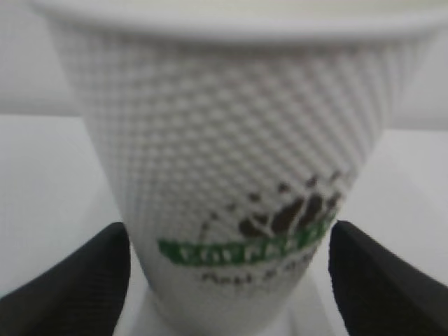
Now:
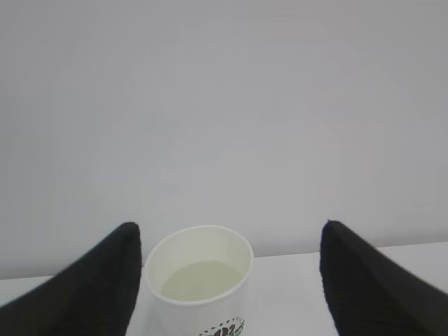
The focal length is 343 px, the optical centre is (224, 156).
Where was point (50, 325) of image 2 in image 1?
on the gripper
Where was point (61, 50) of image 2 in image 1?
out of view
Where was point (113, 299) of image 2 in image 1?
on the gripper
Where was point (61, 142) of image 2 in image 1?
out of view
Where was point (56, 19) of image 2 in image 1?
out of view
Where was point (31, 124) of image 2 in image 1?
out of view
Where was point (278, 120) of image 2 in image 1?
out of view
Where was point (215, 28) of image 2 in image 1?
out of view
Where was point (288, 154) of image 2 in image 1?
out of view
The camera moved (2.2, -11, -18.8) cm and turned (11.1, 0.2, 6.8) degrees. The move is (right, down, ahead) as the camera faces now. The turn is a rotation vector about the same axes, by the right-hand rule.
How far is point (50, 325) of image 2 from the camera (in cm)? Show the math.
In image 1: it moves with the camera, so can't triangulate
Estimated depth ≈ 6.3 cm
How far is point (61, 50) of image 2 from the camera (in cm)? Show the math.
In image 1: out of view, so can't triangulate
Estimated depth ≈ 33.3 cm
